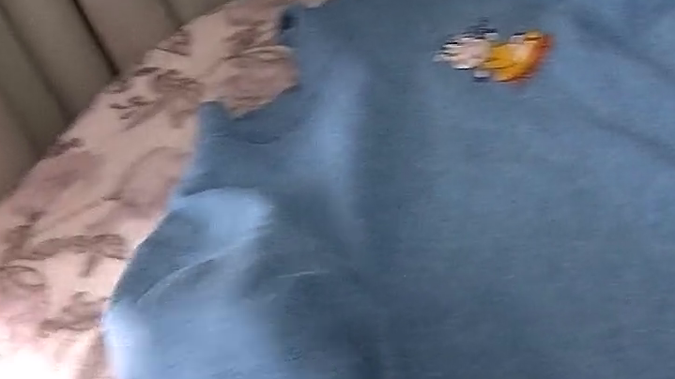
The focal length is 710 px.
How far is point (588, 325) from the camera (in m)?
0.233
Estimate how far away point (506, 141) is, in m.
0.302
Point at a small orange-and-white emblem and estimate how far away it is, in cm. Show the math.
Location: (498, 53)
Opposite edges: (439, 58), (545, 56)
Apparent size = sqrt((545 - 439)**2 + (58 - 56)**2) = 106 px
Physical size ~ 5.3 cm
Distance = focal length * physical size / apparent size = 710 * 5.3 / 106 = 35.5 cm
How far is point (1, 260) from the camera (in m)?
0.355
